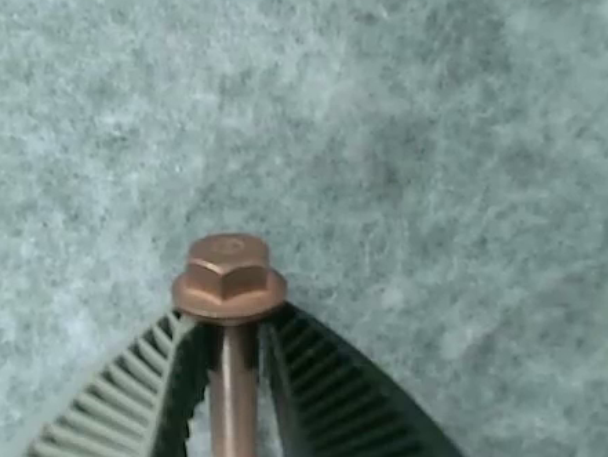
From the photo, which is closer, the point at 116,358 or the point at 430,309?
the point at 116,358

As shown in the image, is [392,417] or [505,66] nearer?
[392,417]

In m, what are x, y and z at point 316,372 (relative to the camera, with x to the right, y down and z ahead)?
(0.002, 0.024, 0.103)

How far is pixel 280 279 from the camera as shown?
116mm

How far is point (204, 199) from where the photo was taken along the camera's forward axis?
124 mm

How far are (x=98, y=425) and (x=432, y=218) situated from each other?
7.4cm

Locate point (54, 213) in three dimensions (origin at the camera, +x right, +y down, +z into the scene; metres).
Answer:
(-0.050, -0.003, 0.123)

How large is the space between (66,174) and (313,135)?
50mm

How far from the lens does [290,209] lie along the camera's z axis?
12.5 cm

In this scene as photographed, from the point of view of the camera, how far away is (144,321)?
0.417 feet

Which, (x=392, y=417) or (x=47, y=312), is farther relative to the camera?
(x=47, y=312)

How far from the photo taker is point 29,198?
0.123 meters

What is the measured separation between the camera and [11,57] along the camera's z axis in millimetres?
118

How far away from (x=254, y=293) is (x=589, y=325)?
0.233 feet

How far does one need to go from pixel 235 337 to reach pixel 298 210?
29 millimetres

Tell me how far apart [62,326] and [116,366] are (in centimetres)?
3.2

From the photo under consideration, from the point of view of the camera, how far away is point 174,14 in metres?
0.118

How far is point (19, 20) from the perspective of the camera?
4.62 inches

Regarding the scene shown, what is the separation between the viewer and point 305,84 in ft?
0.397

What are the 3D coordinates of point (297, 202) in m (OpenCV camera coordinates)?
(-0.001, -0.005, 0.125)
